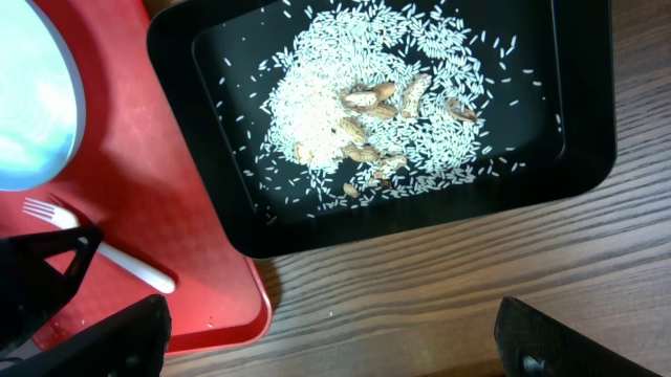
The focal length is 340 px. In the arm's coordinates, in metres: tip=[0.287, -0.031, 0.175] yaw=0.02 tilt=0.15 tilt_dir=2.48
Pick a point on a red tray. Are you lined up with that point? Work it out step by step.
Red tray: at (129, 182)
Spot straight below the gripper: (360, 158)
Offset right in the image ≈ -0.207 m
Offset up in the image ≈ -0.032 m
Image right, in the arm's axes = (cos(yaw), sin(yaw)) = (cos(0.02), sin(0.02)) = (1.000, 0.020)
Image up, in the arm's axes = (-sin(yaw), cos(yaw)) = (-0.020, 1.000)
Move = offset right × image right + offset up × image up = -0.207 × (1.000, 0.020) + (-0.032) × (-0.020, 1.000) = (-0.206, -0.036) m
Target = tip + move = (0.287, -0.031) + (-0.206, -0.036) = (0.081, -0.067) m
Length of the move = √((-0.206)² + (-0.036)²) = 0.209 m
Lined up (within 0.02 m)? 0.209 ≥ 0.02, so no
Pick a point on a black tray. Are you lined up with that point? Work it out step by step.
Black tray: at (567, 155)
Spot straight below the gripper: (360, 158)
Offset right in the image ≈ 0.148 m
Offset up in the image ≈ 0.007 m
Image right, in the arm's axes = (cos(yaw), sin(yaw)) = (cos(0.02), sin(0.02)) = (1.000, 0.020)
Image up, in the arm's axes = (-sin(yaw), cos(yaw)) = (-0.020, 1.000)
Move = offset right × image right + offset up × image up = 0.148 × (1.000, 0.020) + 0.007 × (-0.020, 1.000) = (0.148, 0.010) m
Target = tip + move = (0.287, -0.031) + (0.148, 0.010) = (0.435, -0.021) m
Length of the move = √(0.148² + 0.010²) = 0.148 m
Lined up (within 0.02 m)? 0.148 ≥ 0.02, so no
